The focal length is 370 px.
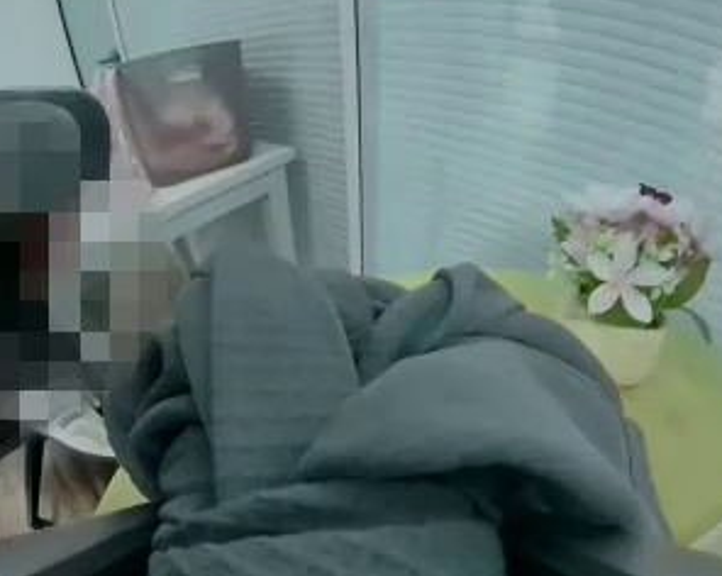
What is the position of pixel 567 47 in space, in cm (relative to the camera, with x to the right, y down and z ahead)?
(26.4, -30.6, 40.0)

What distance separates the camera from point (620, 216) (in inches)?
11.13

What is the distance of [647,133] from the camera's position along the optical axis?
0.391 m

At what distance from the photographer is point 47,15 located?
1.272 meters

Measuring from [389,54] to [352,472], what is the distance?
645 millimetres

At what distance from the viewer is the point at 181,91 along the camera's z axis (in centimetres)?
58.2

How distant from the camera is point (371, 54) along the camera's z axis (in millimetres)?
570

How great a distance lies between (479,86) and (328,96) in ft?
0.935

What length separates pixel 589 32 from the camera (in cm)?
37.3

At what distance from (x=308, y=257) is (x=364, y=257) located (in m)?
0.187

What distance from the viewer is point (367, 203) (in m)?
0.759

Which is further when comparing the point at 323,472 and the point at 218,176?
the point at 218,176

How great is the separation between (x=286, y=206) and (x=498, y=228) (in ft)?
1.519

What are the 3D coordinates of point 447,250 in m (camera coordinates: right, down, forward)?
(0.165, -0.073, 0.700)

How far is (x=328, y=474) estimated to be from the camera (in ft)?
0.229

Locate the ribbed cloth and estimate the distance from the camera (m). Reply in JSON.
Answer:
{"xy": [352, 452], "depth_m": 0.070}

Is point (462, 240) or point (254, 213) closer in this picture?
point (462, 240)

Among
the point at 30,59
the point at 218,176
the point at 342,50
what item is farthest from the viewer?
the point at 30,59
